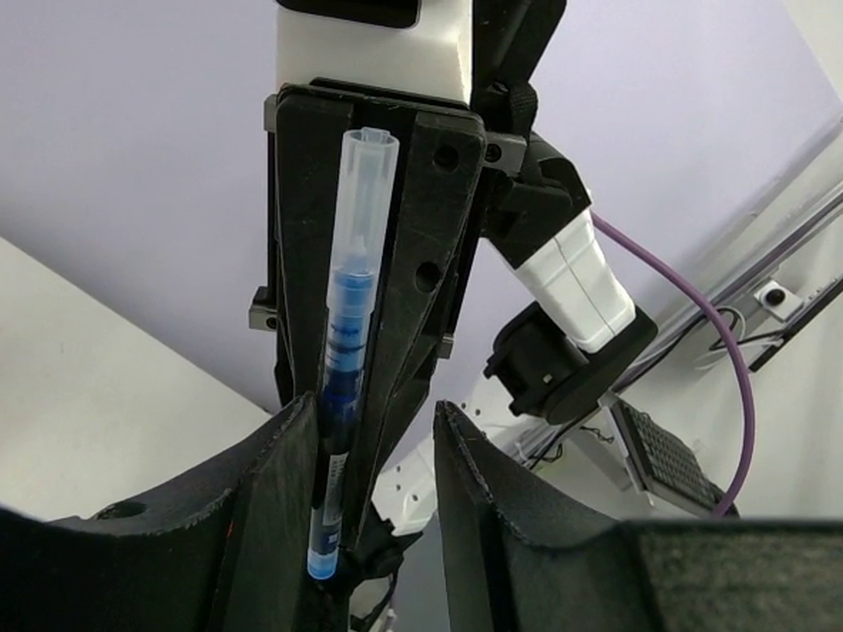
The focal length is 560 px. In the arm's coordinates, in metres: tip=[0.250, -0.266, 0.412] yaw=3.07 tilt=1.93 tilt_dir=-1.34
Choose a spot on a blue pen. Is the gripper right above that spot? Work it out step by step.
Blue pen: pixel (368, 148)
Spot straight below the gripper: (341, 447)
Offset right in the picture: about -0.042 m, ignoring height (the point only appears right of the landing spot because of the viewpoint)
Offset up in the picture: about 0.014 m
Picture right, in the arm's axes = (cos(yaw), sin(yaw)) = (cos(3.07), sin(3.07)) = (-0.997, 0.072)
Picture up, in the arm's axes = (-sin(yaw), cos(yaw)) = (-0.072, -0.997)
Move = offset right * picture right + offset up * picture up = -0.042 * (-0.997, 0.072) + 0.014 * (-0.072, -0.997) = (0.041, -0.017) m
Target = tip + move = (0.250, -0.266) + (0.041, -0.017) = (0.291, -0.283) m
Distance to move = sqrt(0.041^2 + (-0.017)^2) = 0.044 m
Lined up (within 0.02 m)? 0.044 >= 0.02, so no
